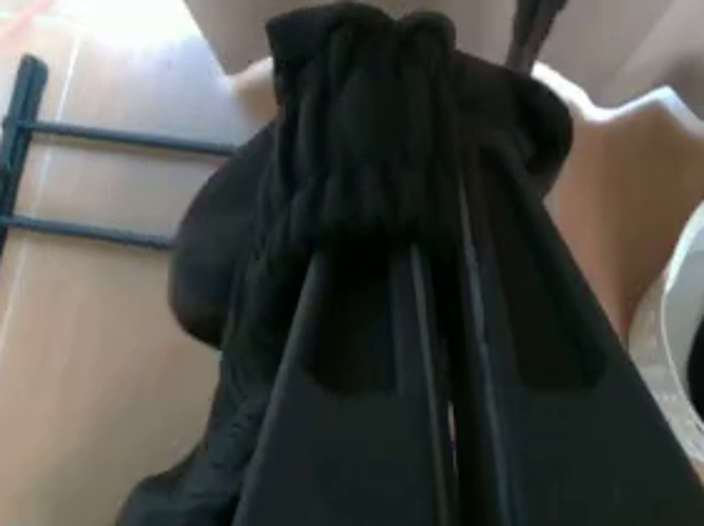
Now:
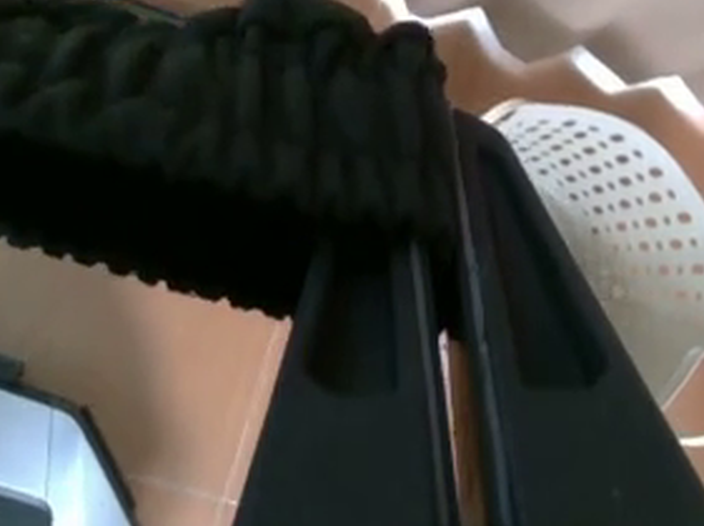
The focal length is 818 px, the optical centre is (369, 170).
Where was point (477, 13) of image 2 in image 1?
[666, 92]
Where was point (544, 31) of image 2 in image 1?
out of view
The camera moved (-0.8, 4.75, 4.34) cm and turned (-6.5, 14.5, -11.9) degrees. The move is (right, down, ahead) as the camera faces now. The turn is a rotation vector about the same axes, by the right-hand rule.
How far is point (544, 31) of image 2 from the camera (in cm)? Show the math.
Same point in image 1: out of view, so can't triangulate
Estimated depth ≈ 127.5 cm
